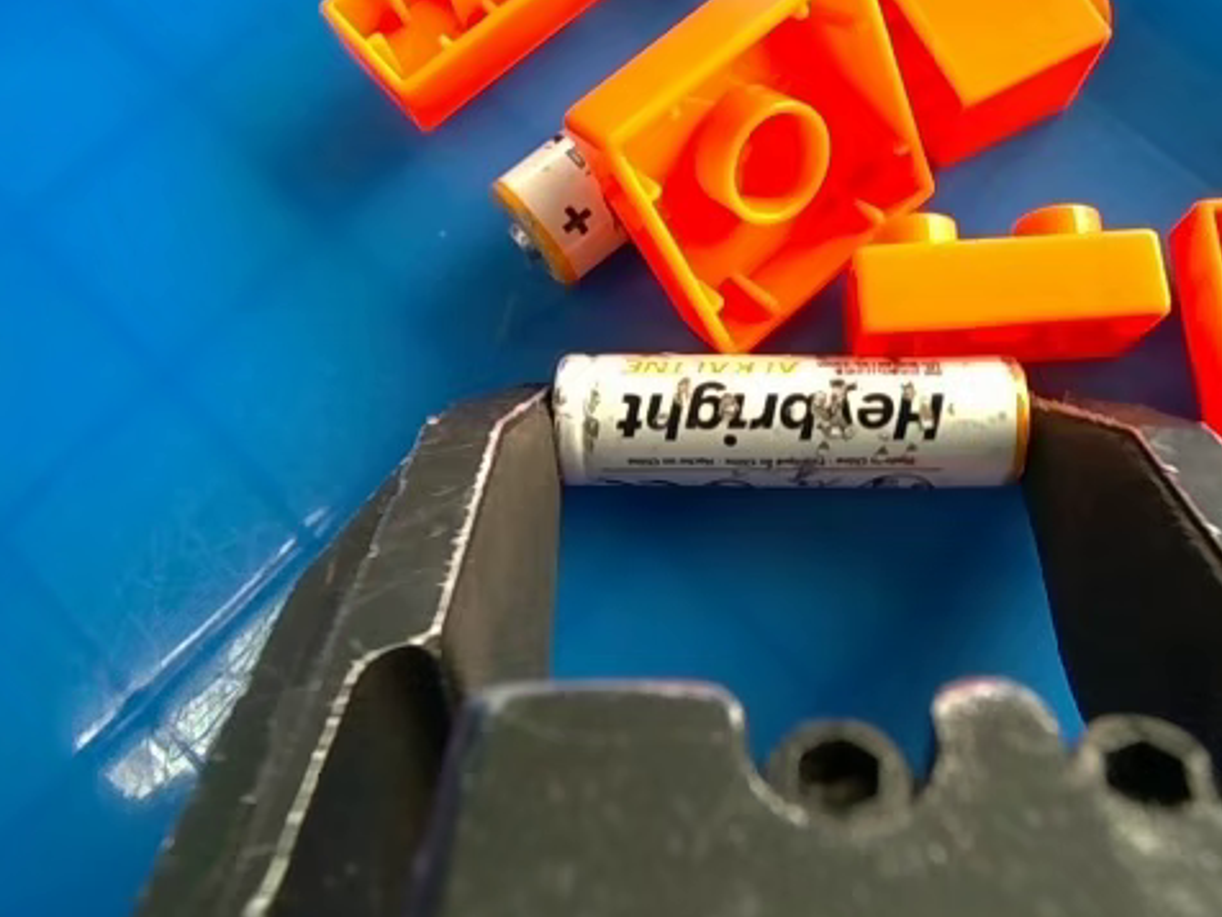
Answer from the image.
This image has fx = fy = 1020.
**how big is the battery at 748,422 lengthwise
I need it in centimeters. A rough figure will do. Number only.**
5

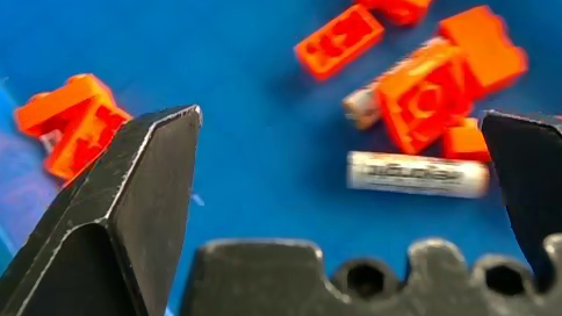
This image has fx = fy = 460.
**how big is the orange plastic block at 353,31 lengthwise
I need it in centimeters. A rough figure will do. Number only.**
4

